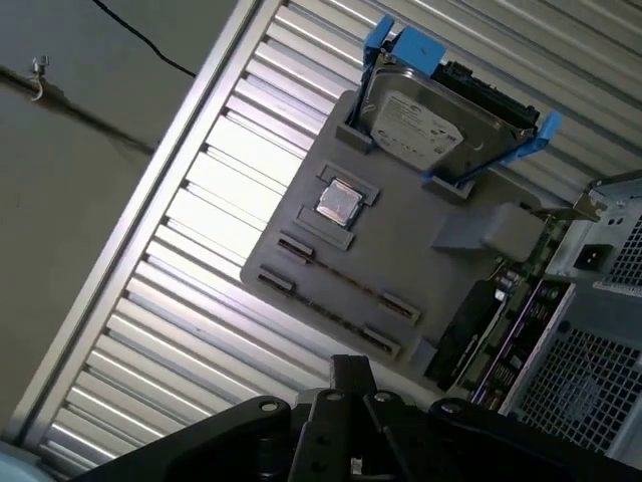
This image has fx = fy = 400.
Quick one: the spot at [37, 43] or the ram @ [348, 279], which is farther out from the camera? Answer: The spot at [37, 43]
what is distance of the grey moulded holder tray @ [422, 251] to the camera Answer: About 36.9 cm
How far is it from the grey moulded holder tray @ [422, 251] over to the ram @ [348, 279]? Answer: About 7.4 cm
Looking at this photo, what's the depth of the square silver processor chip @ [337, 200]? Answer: About 35.7 cm
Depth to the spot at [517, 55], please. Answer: About 37.7 cm
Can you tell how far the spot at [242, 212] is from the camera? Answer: About 37.7 cm
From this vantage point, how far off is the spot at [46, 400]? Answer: About 37.9 cm
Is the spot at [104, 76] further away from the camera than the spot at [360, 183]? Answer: Yep
